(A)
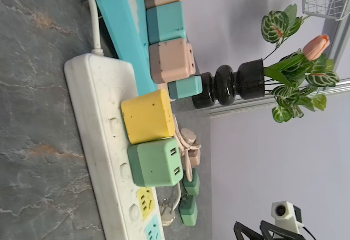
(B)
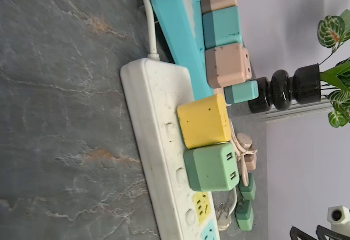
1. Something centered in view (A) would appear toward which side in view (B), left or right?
Right.
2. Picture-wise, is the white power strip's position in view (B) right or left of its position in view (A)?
Right.
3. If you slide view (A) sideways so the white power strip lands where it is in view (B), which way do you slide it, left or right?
Right.
